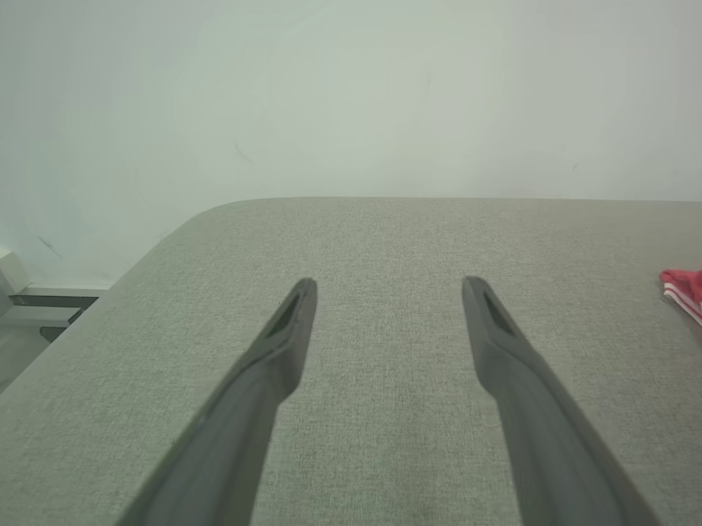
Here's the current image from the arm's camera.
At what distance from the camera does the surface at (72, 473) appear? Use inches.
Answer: About 7.8 in from the camera.
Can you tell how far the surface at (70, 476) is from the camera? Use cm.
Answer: Roughly 19.5 cm.
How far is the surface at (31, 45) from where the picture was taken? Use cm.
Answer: Close to 59.7 cm.
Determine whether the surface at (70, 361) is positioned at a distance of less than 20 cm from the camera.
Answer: no
